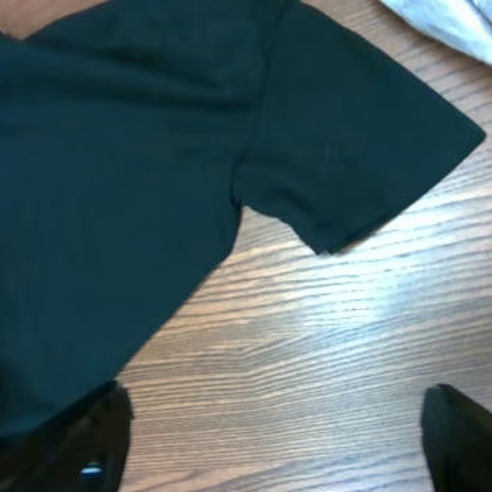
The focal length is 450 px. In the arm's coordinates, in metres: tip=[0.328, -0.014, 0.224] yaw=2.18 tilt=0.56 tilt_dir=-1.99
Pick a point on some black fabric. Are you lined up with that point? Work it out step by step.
Black fabric: pixel (79, 144)
Spot straight below the gripper: (376, 307)
Offset right in the image ~ -0.268 m
Offset up in the image ~ 0.139 m
Image right, in the arm's axes = (cos(yaw), sin(yaw)) = (cos(2.18), sin(2.18)) = (-0.572, 0.820)
Image up, in the arm's axes = (-sin(yaw), cos(yaw)) = (-0.820, -0.572)
Move = offset right * image right + offset up * image up = -0.268 * (-0.572, 0.820) + 0.139 * (-0.820, -0.572) = (0.039, -0.299) m
New position = tip + move = (0.328, -0.014) + (0.039, -0.299) = (0.367, -0.313) m
Length of the move = sqrt(0.039**2 + (-0.299)**2) = 0.302 m
Lined up (within 0.02 m)? 0.302 >= 0.02, so no
